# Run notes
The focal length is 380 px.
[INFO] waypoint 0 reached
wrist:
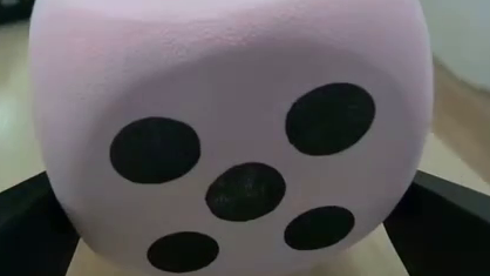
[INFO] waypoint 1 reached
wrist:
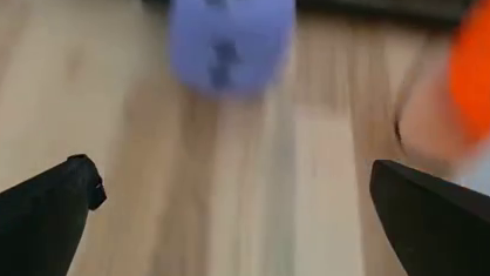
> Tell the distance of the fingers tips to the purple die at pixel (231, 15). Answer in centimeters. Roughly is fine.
Roughly 15 centimetres.
